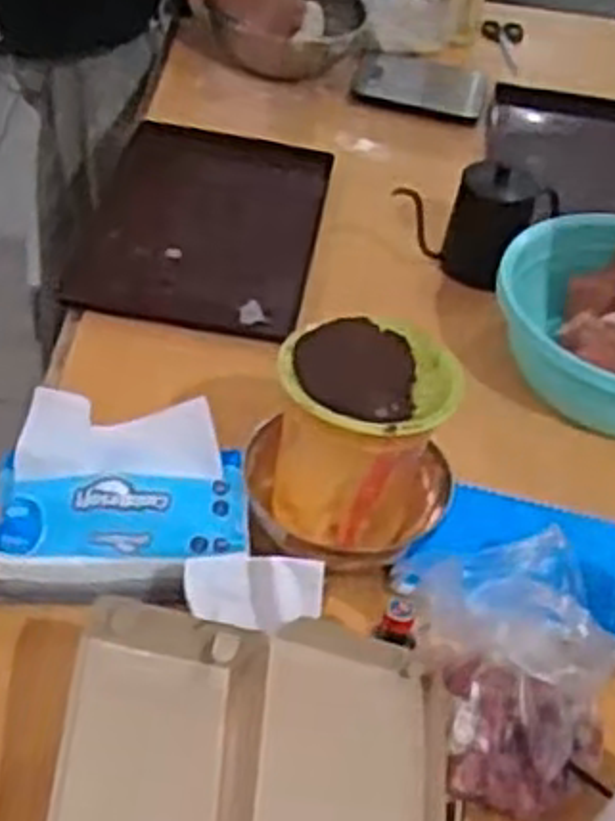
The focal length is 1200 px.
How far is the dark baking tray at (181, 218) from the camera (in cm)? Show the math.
Opposite edges: (90, 218), (313, 259)
True size ~ 24.5 cm
Apparent size = sqrt((313 - 90)**2 + (259 - 218)**2) = 227 px
Depth = focal length * true size / apparent size = 1200 * 24.5 / 227 = 129.5 cm
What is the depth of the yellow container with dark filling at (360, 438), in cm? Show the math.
Opposite edges: (363, 315), (363, 552)
True size ~ 18.6 cm
Apparent size = 552 - 315 = 237 px
Depth = focal length * true size / apparent size = 1200 * 18.6 / 237 = 94.2 cm
